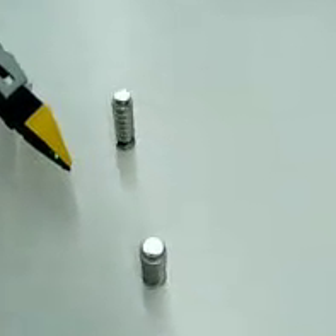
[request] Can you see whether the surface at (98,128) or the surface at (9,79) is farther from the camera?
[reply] the surface at (98,128)
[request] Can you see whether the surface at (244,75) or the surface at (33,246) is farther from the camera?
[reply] the surface at (244,75)
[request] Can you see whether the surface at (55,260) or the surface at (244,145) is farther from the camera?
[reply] the surface at (244,145)
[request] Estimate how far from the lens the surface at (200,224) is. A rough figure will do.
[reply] 26 centimetres
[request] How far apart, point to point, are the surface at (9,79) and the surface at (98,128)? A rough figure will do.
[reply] 10 centimetres
